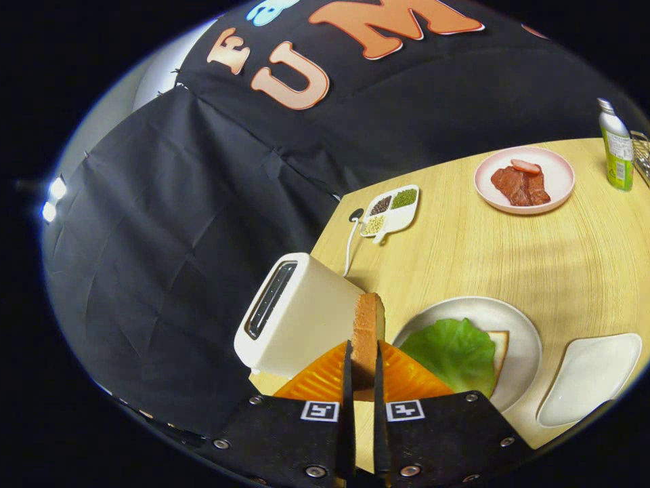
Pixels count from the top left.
camera range to the green lettuce leaf at pixel column 456, row 352:
196 millimetres
the surface at column 544, row 274 depth (from camera):
176 millimetres
the round white plate at pixel column 520, row 332 camera distance:
154 millimetres
the white toaster at pixel column 294, row 315 depth (from camera):
282 millimetres
farther of the surface at column 298, row 186 and the wooden tabletop at pixel column 533, row 257:
the surface at column 298, row 186
